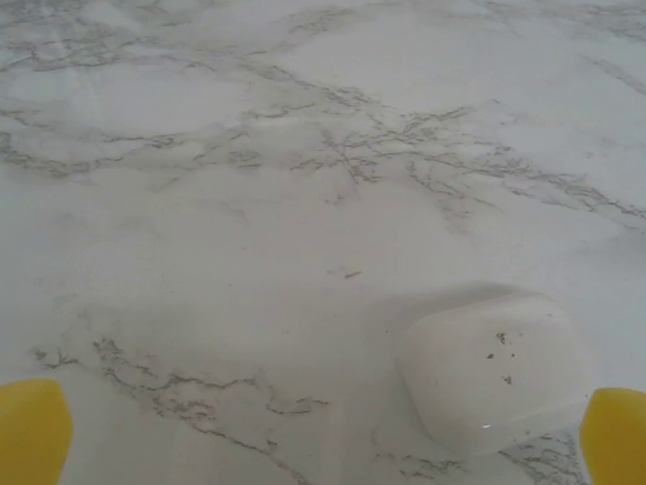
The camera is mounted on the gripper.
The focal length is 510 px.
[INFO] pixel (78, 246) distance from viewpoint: 19.2 centimetres
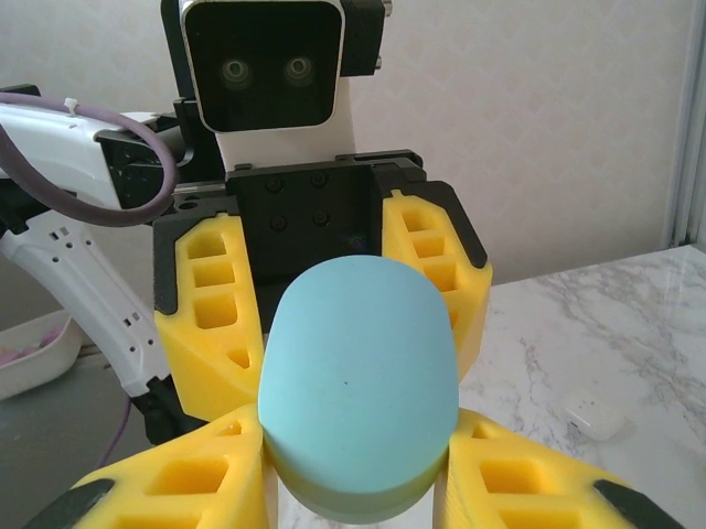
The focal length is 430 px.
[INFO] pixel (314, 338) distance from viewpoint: 9.6 centimetres
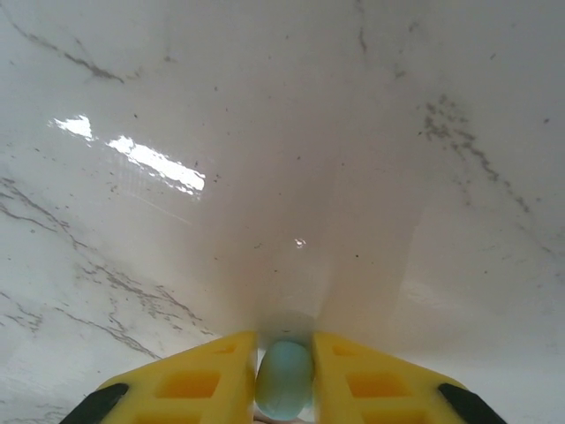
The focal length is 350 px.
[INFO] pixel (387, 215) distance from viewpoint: 7.0 centimetres
